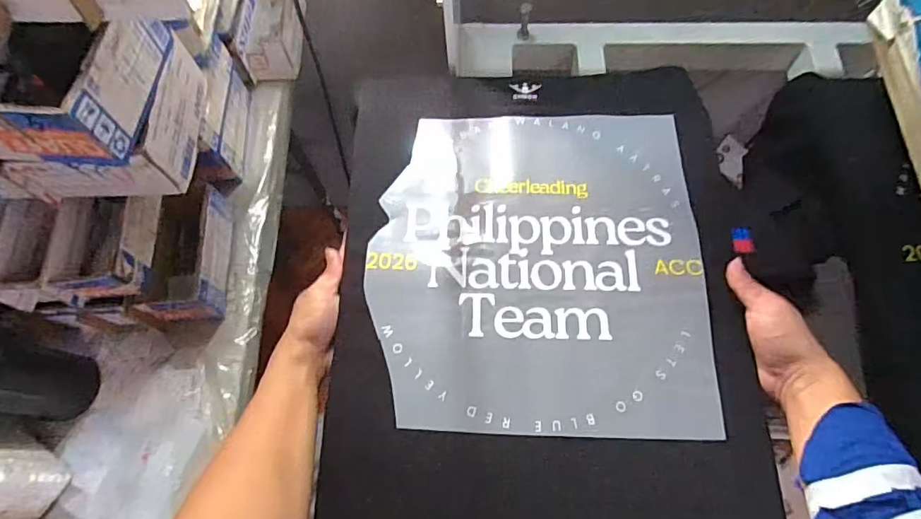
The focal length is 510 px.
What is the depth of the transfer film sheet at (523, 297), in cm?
53.4
